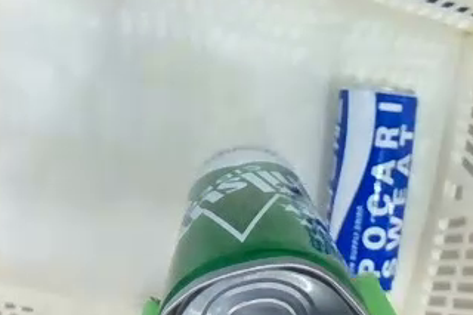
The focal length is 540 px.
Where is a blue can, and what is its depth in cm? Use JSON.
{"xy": [374, 139], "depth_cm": 32.3}
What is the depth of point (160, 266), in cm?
35.6
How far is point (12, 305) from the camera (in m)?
0.309
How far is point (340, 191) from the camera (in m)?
0.333
